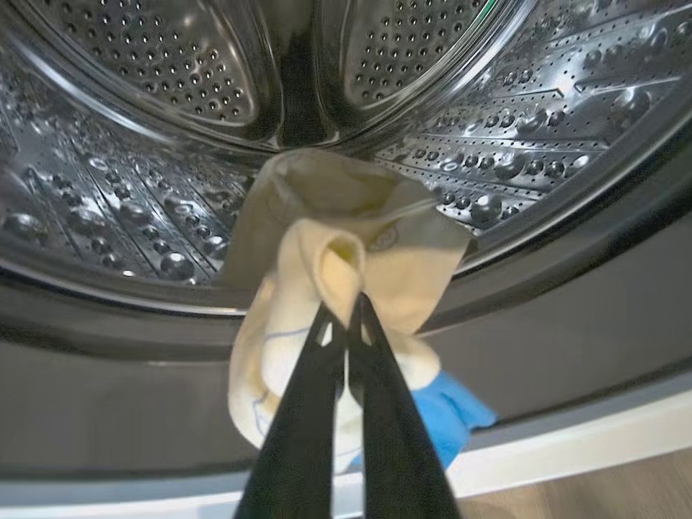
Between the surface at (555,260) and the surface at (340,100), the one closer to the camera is the surface at (555,260).
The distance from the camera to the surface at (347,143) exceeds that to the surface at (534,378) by 245 millimeters.
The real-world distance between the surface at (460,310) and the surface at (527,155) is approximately 166 millimeters.
